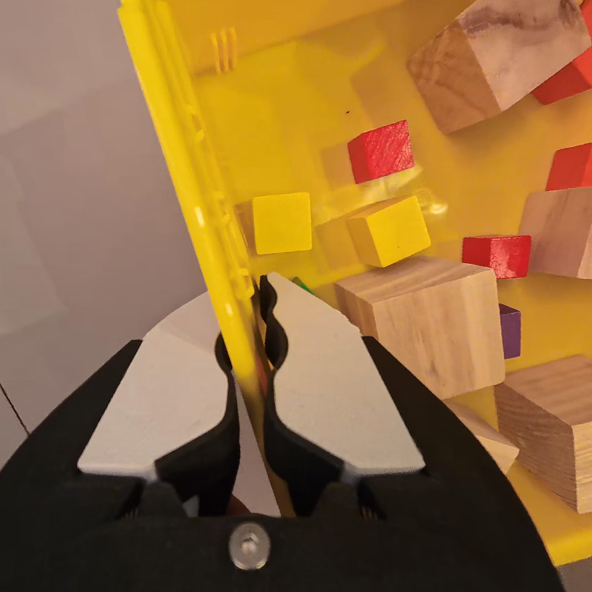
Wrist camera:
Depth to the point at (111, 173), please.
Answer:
About 193 millimeters.
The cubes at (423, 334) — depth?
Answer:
146 millimeters or so.
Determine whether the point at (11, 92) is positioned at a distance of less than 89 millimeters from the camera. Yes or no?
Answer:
no
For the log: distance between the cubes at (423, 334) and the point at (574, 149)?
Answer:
roughly 120 millimeters
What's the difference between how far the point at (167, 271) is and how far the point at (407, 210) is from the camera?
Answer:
Around 46 millimeters, I think.
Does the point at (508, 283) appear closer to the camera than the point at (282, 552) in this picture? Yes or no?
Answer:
no
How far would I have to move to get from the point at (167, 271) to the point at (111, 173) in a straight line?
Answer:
Roughly 65 millimeters.
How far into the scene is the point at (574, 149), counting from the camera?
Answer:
About 183 millimeters from the camera.
